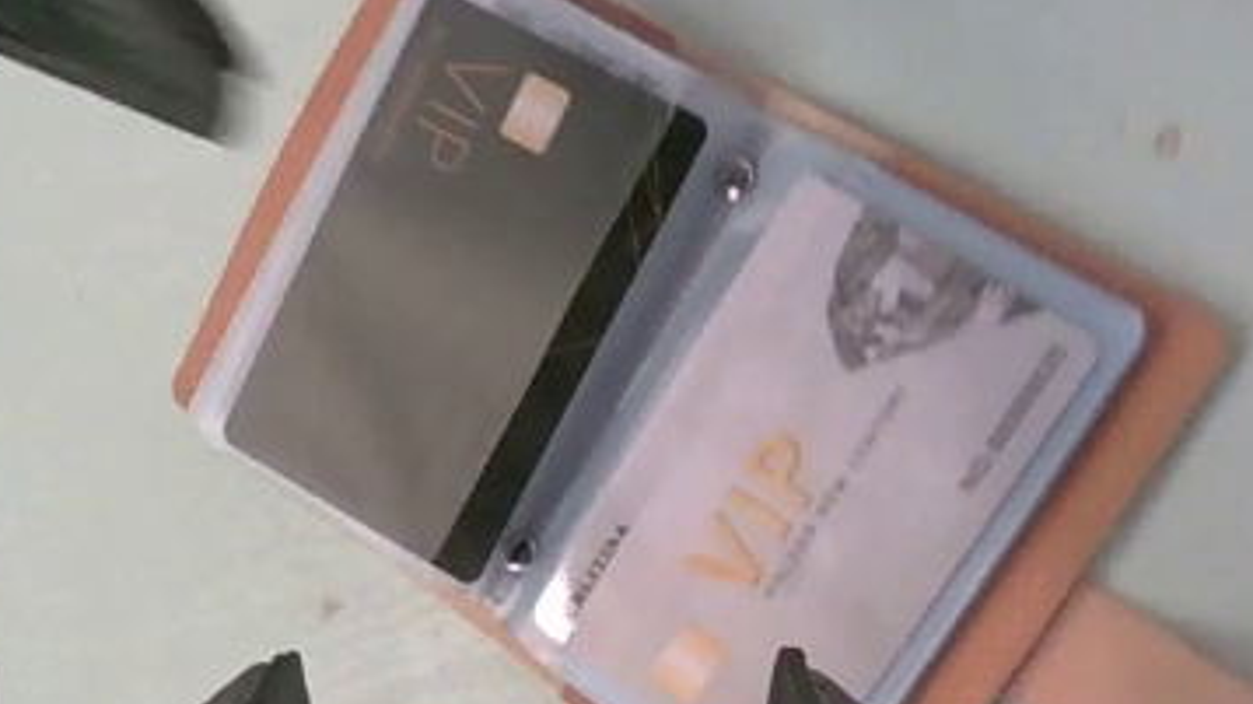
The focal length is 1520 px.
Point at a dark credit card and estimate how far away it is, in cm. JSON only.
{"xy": [519, 166], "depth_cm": 24.6}
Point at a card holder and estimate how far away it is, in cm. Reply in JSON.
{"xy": [736, 401], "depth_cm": 23.8}
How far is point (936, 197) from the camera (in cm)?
22.7
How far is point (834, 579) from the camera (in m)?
0.230
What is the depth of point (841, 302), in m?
0.232
